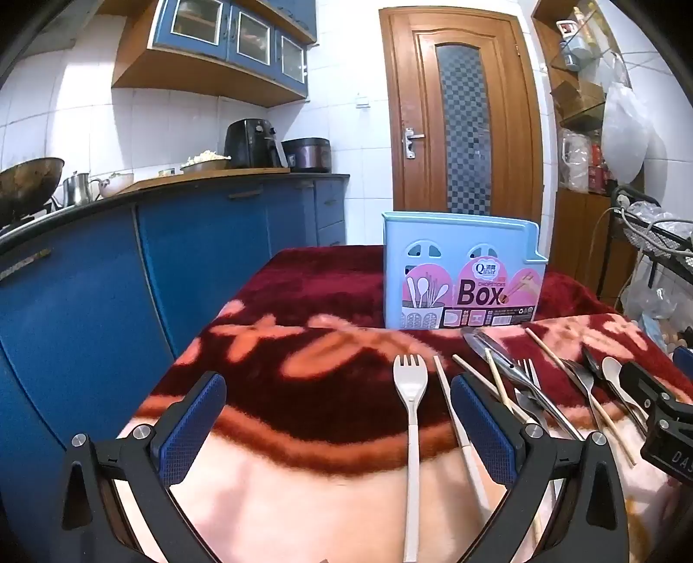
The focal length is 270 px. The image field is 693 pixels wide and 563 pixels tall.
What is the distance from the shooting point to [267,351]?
0.23 metres

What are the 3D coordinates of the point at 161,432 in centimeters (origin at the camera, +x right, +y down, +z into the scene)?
(-5.5, 4.2, 6.1)

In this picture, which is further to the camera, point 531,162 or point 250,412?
point 531,162

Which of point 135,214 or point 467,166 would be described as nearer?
point 135,214

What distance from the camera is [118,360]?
0.40 metres

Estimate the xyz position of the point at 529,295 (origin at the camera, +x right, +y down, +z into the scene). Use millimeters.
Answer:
(209, -1, 244)

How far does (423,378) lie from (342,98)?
1.62m

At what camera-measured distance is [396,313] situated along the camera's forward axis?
267mm

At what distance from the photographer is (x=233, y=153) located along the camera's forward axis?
0.99 metres

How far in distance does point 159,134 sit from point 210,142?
0.32 m

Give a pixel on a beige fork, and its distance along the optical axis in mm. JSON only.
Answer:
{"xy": [410, 390], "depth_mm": 174}

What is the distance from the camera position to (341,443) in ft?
0.47

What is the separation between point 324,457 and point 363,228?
151.6 centimetres

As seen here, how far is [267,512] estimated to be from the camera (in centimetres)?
10.0

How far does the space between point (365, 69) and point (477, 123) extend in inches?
27.69

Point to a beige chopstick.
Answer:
(455,416)

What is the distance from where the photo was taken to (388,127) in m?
1.26

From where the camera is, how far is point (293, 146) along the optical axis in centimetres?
120.8

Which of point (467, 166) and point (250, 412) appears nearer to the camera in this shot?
point (250, 412)
